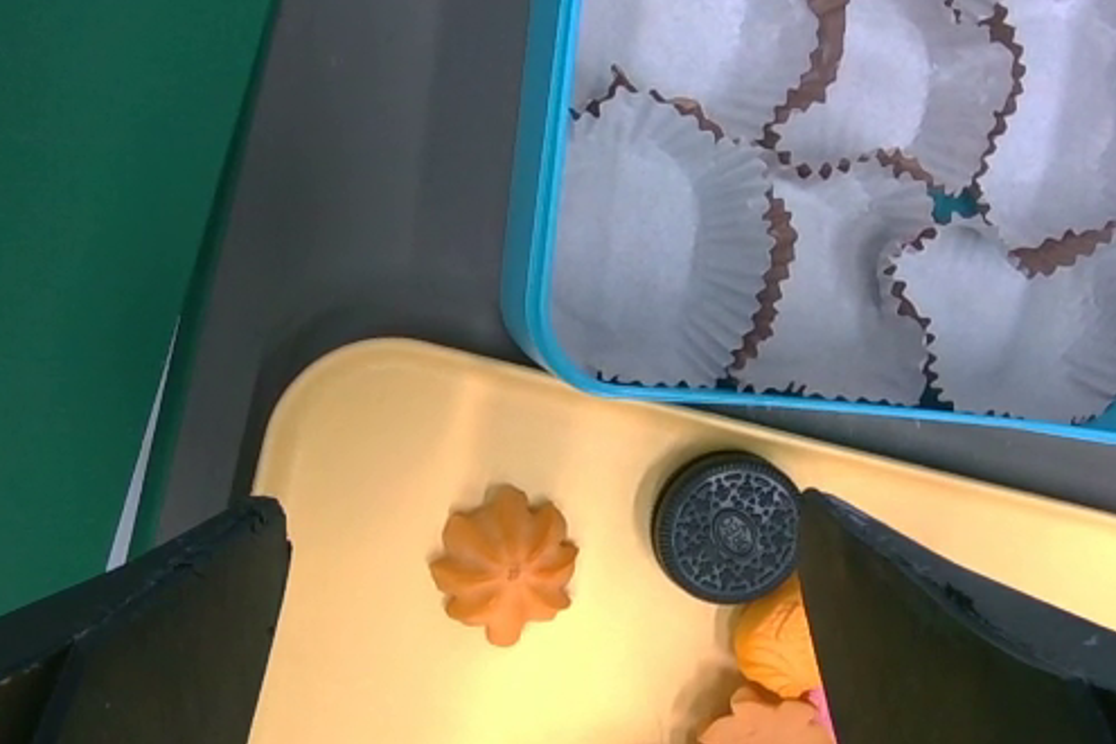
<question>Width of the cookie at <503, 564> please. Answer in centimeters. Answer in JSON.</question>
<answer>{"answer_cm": 4.2}</answer>
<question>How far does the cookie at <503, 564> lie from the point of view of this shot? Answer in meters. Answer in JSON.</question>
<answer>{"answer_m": 0.251}</answer>
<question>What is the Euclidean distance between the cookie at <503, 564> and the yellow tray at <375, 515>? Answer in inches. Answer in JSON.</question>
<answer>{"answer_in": 1.6}</answer>
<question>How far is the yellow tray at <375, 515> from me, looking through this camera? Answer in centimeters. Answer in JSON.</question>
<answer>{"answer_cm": 25.4}</answer>
